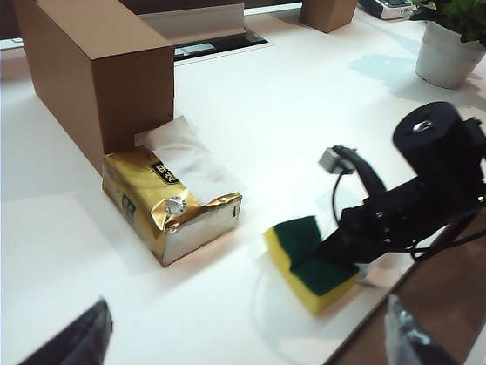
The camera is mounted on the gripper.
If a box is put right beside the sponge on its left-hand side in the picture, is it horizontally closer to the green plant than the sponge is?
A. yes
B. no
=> B. no
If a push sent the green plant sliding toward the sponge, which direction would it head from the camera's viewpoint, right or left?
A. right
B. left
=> B. left
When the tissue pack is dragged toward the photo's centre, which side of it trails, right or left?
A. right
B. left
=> B. left
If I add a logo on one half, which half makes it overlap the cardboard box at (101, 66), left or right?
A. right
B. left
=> B. left
